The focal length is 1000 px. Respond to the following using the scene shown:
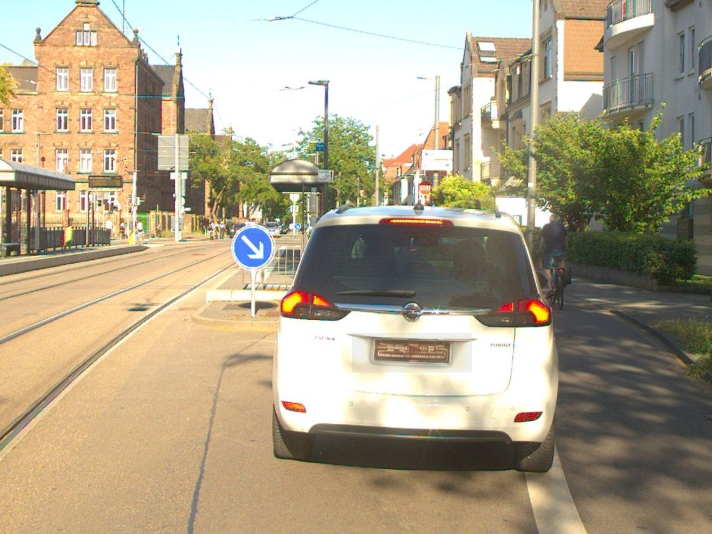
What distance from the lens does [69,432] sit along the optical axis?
747 centimetres

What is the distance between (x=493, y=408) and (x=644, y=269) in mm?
19350

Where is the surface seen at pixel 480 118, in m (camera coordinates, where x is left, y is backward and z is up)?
(-8.41, -66.65, 9.49)

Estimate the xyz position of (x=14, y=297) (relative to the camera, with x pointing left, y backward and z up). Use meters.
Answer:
(7.10, -20.96, -0.60)

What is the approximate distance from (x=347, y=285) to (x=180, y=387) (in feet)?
13.1

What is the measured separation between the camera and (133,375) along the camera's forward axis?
1022 cm

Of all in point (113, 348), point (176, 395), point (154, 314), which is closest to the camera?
point (176, 395)

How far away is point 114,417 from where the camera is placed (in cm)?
801

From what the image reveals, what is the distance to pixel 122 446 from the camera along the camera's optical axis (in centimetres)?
699

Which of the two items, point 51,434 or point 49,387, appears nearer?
point 51,434

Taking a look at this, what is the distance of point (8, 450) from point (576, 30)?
46.2 meters

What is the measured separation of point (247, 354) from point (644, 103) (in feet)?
90.0

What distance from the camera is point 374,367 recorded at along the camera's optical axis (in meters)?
5.88

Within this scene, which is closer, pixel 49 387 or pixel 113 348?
pixel 49 387

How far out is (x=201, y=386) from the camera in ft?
30.9

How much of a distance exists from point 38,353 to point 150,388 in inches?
127

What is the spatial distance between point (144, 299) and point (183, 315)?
4009 mm

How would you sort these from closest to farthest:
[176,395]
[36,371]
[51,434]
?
[51,434]
[176,395]
[36,371]

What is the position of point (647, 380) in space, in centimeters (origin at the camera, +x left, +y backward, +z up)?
(-307, -1053, -114)

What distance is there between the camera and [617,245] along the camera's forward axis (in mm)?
25736

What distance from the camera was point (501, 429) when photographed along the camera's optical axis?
5722mm

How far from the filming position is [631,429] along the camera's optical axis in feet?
25.8

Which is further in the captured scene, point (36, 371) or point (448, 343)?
point (36, 371)
